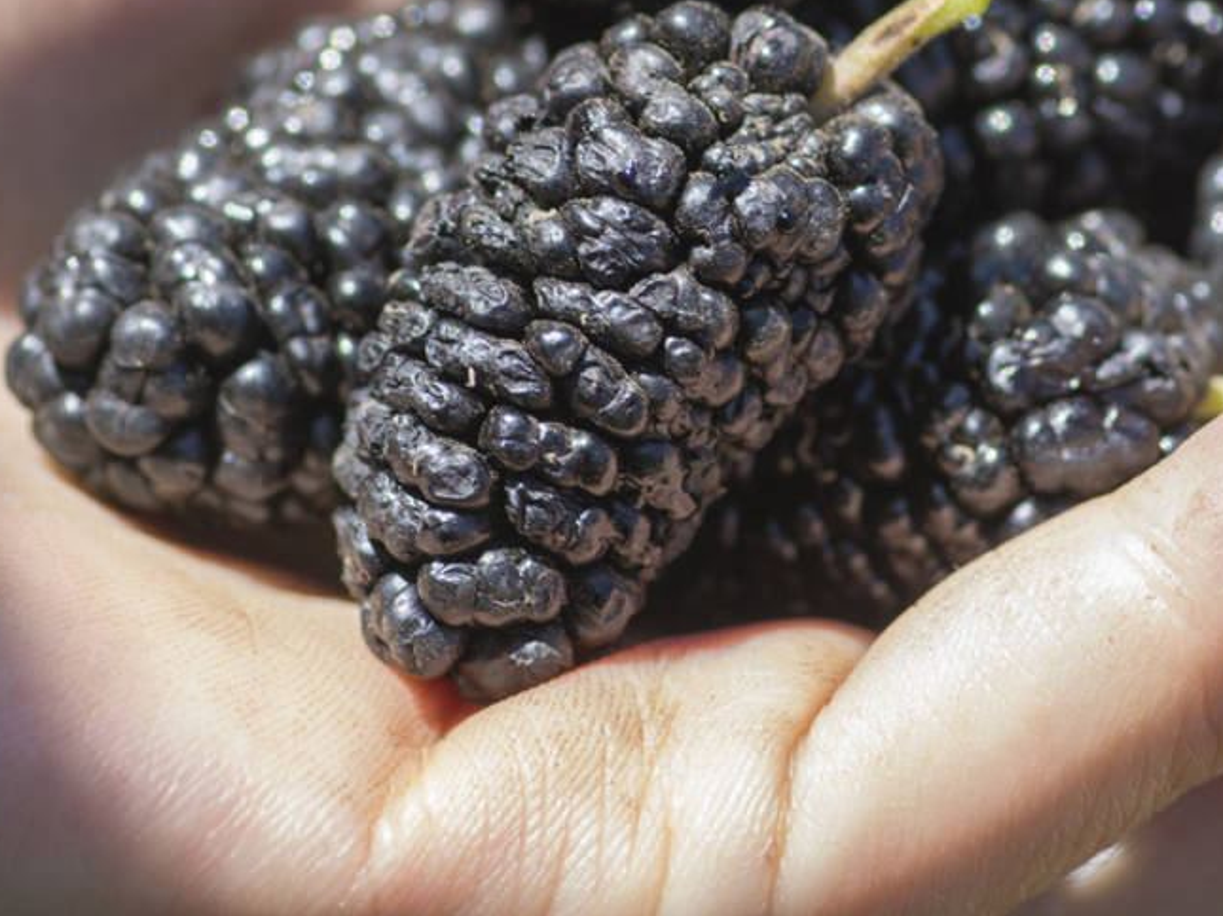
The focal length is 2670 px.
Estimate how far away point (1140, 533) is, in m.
0.088
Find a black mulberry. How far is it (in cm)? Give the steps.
Position in the image: (615, 332)
Endpoints: (382, 657), (825, 48)
Size in the image = sqrt((825 - 382)**2 + (657 - 48)**2) = 753 px
Actual size ~ 2.6 cm
Depth = focal length * actual size / size in the image = 2670 * 2.6 / 753 = 9.2 cm
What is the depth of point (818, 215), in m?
0.091
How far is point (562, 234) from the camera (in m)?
0.090
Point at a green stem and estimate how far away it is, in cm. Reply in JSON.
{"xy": [901, 36], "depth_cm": 9.5}
